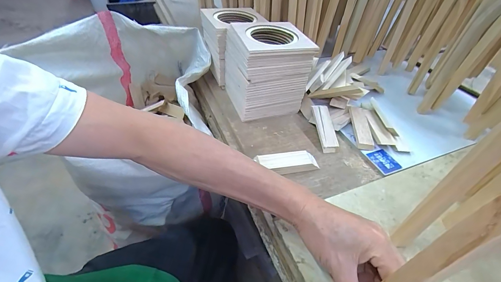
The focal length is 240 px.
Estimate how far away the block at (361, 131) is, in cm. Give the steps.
Edge pixels: (357, 107), (366, 150)
True size ≈ 8.1 cm
Size in the image = sqrt((366 - 357)^2 + (150 - 107)^2) = 44 px
Depth = focal length * true size / size in the image = 240 * 8.1 / 44 = 44.2 cm
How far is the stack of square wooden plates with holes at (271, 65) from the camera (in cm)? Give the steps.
Edge pixels: (271, 22), (271, 116)
True size ≈ 18.6 cm
Size in the image = 116 - 22 = 94 px
Depth = focal length * true size / size in the image = 240 * 18.6 / 94 = 47.5 cm
